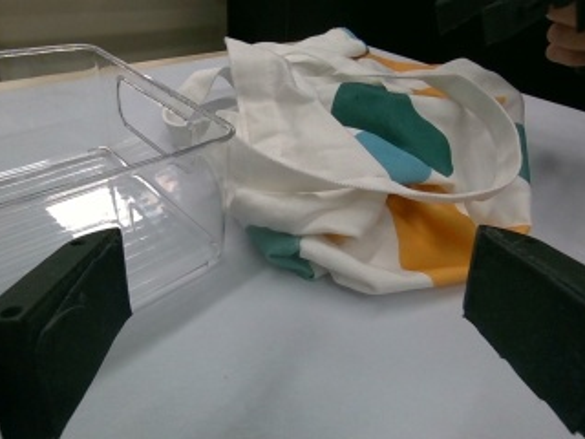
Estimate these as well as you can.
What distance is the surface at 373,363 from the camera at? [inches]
7.2 in
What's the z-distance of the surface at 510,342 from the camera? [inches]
3.3 in
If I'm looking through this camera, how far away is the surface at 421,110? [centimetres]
26.5 cm
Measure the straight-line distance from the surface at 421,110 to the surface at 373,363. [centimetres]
16.5 cm
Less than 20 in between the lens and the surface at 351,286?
yes
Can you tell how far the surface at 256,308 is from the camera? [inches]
7.8 in
